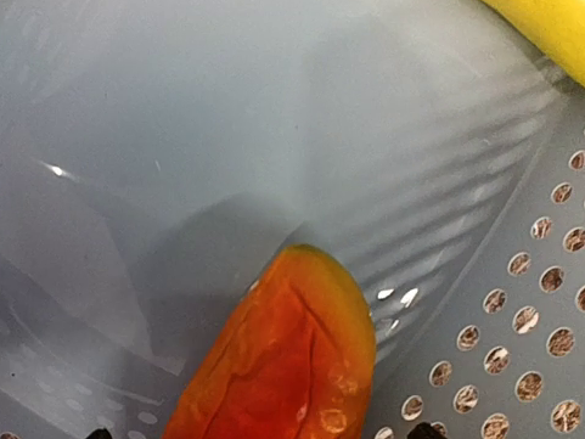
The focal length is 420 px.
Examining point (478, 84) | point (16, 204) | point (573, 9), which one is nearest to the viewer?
point (573, 9)

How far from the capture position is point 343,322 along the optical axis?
0.100 metres

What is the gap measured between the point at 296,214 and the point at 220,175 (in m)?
0.026

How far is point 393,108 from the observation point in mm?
129

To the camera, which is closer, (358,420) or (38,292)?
(358,420)

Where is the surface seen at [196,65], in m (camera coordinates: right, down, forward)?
(-0.028, -0.046, 0.116)

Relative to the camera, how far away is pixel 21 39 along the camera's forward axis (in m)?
0.103

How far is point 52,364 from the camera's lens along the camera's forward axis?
122 mm

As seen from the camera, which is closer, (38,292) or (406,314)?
(38,292)

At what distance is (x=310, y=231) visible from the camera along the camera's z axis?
13.1 cm

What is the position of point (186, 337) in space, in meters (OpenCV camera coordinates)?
(-0.034, 0.039, 0.130)

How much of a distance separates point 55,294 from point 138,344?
1.27 inches

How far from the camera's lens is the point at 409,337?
0.145 metres

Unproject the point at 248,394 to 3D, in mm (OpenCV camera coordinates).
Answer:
(-10, 42, 95)

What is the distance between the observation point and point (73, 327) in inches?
4.80

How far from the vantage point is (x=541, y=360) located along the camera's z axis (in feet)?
0.327

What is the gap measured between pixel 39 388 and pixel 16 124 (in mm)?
93

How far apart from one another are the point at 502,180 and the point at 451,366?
69 millimetres

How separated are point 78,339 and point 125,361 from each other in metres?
0.018

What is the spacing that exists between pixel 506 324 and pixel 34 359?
0.159 m

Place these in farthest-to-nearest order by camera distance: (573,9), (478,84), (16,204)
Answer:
(478,84), (16,204), (573,9)

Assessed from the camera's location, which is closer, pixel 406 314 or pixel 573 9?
pixel 573 9

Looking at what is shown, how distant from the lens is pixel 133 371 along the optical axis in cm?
12.8
